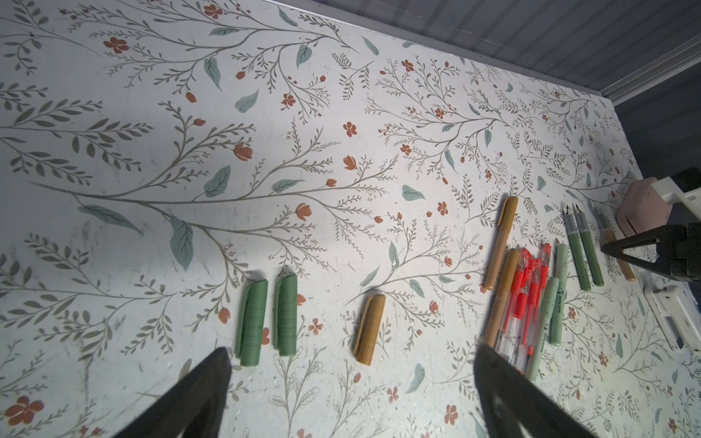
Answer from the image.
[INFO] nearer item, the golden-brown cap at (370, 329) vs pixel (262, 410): pixel (262, 410)
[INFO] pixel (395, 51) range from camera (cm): 33
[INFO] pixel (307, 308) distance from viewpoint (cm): 21
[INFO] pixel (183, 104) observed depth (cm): 21
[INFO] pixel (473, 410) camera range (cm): 25
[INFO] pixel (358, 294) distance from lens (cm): 23
